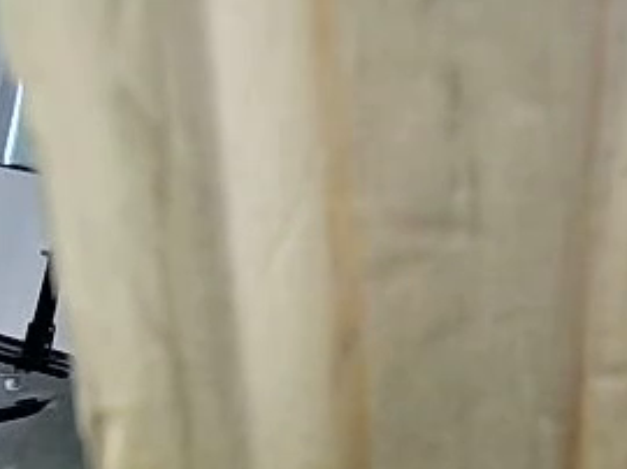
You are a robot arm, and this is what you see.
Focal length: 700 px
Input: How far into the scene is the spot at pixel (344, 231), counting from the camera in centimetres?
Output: 4.8 centimetres
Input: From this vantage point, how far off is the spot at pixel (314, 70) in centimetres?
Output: 4.4 centimetres
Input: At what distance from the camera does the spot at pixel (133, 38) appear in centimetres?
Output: 4.6 centimetres
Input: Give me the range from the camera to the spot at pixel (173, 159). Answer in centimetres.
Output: 4.8 centimetres
